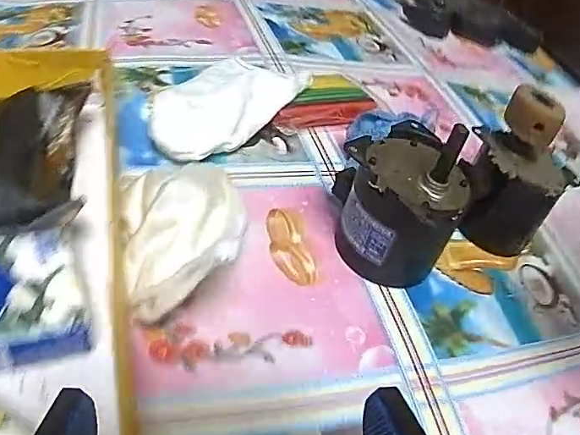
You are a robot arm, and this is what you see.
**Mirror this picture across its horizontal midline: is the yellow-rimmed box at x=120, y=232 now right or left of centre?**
Left

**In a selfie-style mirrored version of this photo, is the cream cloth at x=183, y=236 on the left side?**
No

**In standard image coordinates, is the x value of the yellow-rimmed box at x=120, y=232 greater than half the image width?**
No

